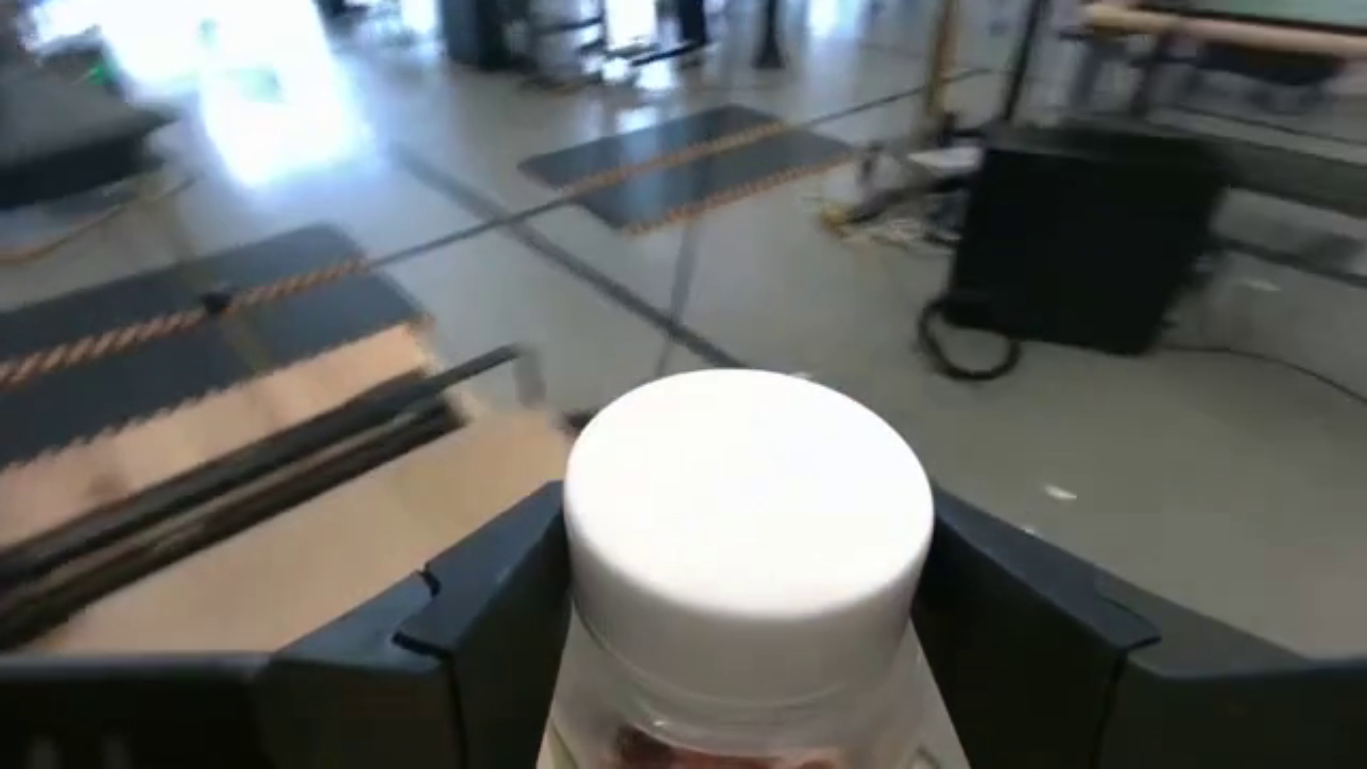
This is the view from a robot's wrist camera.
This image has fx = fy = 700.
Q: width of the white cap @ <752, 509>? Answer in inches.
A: 1.8 in.
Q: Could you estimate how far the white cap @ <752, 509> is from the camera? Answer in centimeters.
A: 8.8 cm.
